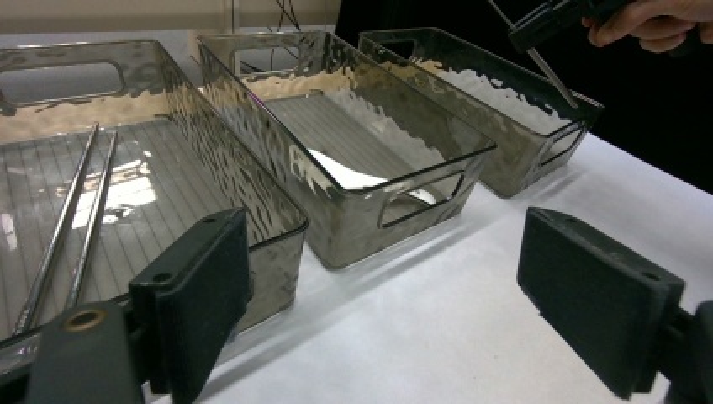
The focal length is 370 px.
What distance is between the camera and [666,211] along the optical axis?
410 millimetres

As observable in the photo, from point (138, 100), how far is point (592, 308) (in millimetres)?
393

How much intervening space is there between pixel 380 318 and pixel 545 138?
0.712 feet

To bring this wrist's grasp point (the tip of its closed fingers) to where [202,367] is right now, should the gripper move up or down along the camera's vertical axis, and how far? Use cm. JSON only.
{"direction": "down", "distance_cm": 2.5}

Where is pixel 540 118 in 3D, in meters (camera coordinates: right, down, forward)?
(0.230, -0.104, 0.454)

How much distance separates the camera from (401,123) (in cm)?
37.4

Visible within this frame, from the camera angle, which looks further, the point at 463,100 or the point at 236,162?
the point at 463,100

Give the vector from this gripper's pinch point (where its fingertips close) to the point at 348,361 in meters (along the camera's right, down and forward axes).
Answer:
(-0.014, 0.087, 0.103)

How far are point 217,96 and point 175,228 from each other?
0.147 metres

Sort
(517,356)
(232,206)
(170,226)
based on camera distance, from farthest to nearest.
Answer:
(232,206)
(170,226)
(517,356)

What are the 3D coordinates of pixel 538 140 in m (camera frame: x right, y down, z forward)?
(0.163, -0.055, 0.324)

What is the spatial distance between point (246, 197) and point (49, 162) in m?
0.177

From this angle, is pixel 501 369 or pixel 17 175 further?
pixel 17 175

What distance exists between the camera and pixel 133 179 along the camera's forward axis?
29.4 centimetres

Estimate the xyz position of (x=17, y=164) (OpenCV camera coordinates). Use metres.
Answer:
(-0.266, -0.030, 0.284)

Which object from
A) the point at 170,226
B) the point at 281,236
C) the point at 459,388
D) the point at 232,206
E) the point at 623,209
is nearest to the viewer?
the point at 281,236

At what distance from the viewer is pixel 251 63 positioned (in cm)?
40.5

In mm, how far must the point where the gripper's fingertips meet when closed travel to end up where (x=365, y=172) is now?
249

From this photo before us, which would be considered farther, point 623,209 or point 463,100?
point 623,209

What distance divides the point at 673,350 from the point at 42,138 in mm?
417

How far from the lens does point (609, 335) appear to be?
70 mm

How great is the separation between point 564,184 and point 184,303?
0.444 m

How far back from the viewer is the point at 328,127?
0.411m

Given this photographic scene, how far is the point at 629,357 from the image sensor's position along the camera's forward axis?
66 millimetres

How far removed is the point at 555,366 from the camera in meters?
0.238

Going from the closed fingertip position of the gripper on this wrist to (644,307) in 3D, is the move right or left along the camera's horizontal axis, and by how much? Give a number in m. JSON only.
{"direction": "right", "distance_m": 0.040}

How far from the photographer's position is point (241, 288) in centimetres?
9.2
